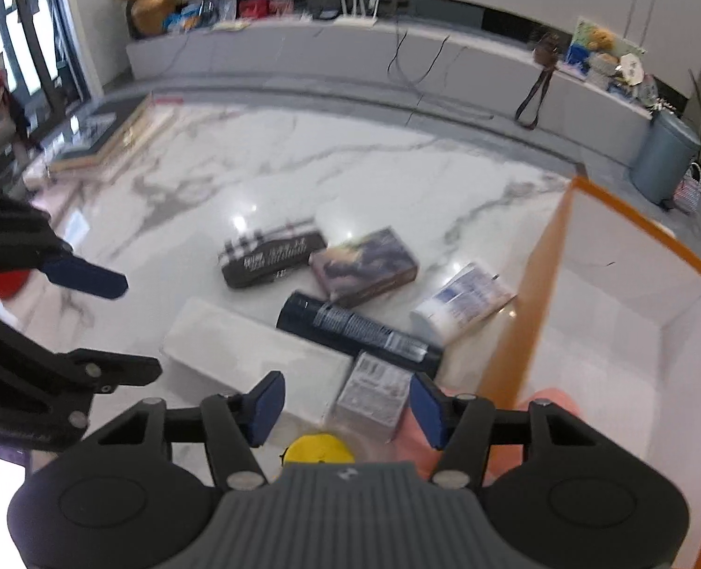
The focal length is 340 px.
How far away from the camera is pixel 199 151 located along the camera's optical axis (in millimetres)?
482

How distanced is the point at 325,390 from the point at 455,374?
4.49 inches

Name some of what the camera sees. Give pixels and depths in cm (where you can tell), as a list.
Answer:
- grey shelf (308, 47): 146.6 cm
- white box (243, 351): 26.2 cm
- shiny marble table (355, 169): 44.4 cm
- bin (664, 155)

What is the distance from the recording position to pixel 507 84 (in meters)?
1.280

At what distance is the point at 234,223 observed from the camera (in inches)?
15.21

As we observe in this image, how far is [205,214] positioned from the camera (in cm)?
39.7

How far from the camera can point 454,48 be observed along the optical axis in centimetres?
124.6

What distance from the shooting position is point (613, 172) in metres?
1.218

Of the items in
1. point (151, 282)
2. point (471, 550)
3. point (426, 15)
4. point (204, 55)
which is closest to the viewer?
point (471, 550)

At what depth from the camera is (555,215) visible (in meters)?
0.289

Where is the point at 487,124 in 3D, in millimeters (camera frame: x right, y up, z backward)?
(597, 703, -1345)

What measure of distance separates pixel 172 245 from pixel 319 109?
123.8 cm

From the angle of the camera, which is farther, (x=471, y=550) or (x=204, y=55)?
(x=204, y=55)

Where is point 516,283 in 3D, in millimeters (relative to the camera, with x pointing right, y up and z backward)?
(174, 2, -341)

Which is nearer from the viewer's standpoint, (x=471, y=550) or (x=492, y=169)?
(x=471, y=550)

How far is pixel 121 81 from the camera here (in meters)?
1.907

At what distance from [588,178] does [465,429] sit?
60.39 inches

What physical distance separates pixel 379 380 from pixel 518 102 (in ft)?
5.257
